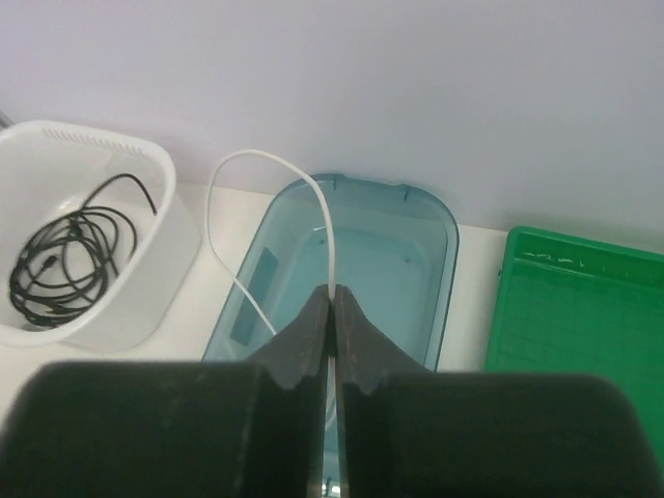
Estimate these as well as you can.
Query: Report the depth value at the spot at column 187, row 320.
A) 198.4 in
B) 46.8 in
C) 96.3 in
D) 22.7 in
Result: D)
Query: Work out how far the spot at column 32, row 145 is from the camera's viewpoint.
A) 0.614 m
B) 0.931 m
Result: A)
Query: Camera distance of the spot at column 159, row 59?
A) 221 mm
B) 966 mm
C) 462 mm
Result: C)
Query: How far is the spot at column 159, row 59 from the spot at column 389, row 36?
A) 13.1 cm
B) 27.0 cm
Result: B)
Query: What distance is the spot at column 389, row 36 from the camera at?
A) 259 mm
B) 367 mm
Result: B)
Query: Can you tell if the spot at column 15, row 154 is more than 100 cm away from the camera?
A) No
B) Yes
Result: A)
